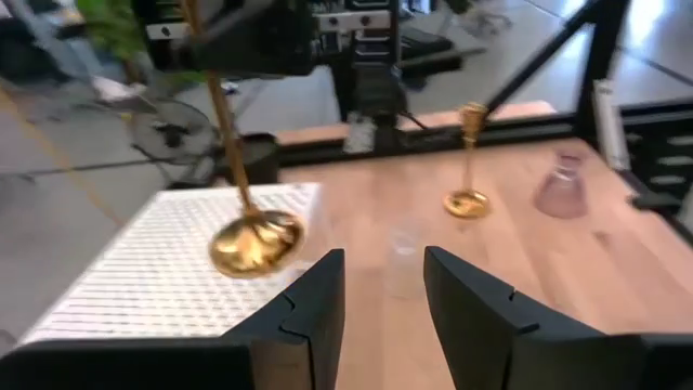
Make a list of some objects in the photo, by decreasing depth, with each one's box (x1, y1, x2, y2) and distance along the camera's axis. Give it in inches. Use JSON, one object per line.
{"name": "pink glass vase", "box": [534, 151, 588, 219], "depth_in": 19.3}
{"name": "clear drinking glass", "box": [385, 224, 423, 299], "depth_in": 17.8}

